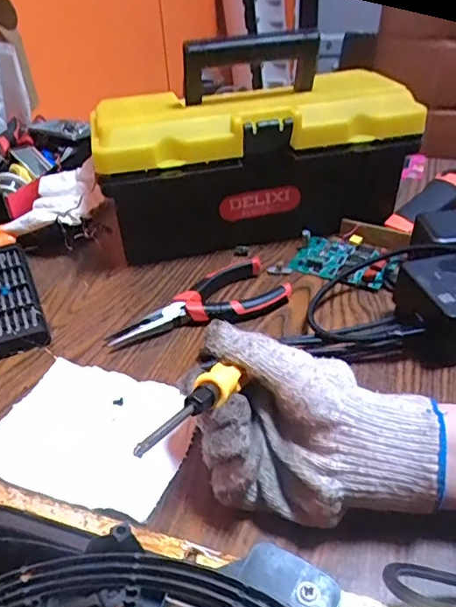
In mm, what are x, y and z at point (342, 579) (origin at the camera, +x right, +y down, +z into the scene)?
(60, 144, 273)

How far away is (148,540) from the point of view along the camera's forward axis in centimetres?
29.1

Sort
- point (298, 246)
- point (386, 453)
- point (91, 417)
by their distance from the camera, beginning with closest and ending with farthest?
point (386, 453)
point (91, 417)
point (298, 246)

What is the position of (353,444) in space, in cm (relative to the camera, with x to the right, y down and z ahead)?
(6.4, 7.2, 27.0)

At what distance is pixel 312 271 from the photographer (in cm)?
49.6

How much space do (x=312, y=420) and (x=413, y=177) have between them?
1.488ft

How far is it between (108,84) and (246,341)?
122.8cm

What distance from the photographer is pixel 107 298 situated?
0.476 m

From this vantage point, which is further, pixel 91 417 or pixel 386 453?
pixel 91 417

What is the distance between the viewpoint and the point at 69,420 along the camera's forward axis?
362 millimetres

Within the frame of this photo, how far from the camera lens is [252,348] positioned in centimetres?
30.6

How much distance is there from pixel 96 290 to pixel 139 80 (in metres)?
0.926

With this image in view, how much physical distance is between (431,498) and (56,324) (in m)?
0.318

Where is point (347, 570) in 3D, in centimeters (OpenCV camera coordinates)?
(6.3, 14.2, 27.7)

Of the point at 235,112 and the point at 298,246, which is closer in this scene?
the point at 235,112

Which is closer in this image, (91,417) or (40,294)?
(91,417)

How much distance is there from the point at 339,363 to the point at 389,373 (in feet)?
0.366

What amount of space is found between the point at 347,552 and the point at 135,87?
122.1 cm

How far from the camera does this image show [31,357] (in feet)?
1.363

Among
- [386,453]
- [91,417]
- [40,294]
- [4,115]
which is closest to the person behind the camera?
[386,453]

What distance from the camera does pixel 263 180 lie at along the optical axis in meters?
0.499

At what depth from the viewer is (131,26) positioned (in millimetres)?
1168

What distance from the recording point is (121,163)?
0.449 m
